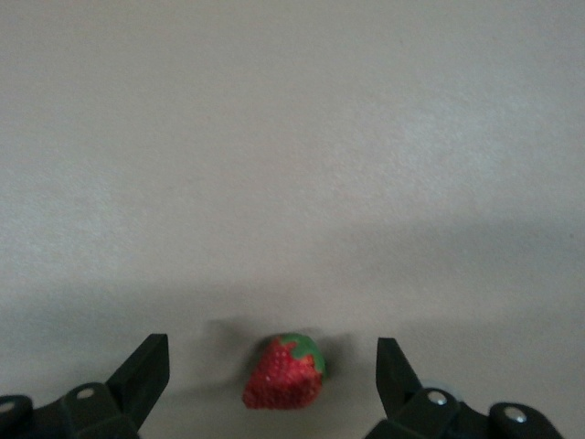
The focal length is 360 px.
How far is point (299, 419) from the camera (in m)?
0.173
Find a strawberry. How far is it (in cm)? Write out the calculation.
Pixel: (289, 372)
Endpoints: (273, 408), (308, 337)
Size in pixels = sqrt((308 - 273)^2 + (408 - 337)^2) = 79 px
True size: about 3.3 cm
Distance from the camera = focal length * true size / size in pixels = 360 * 3.3 / 79 = 15.0 cm
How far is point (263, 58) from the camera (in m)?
0.178
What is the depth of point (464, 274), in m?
0.179
